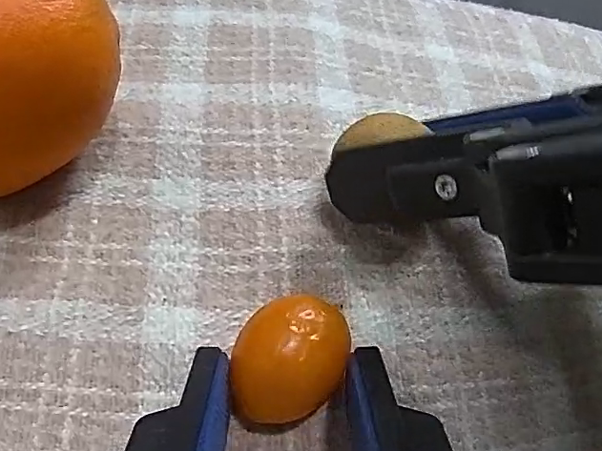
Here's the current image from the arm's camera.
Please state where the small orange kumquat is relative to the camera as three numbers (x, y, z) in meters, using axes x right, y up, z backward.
0.000, -0.032, -0.114

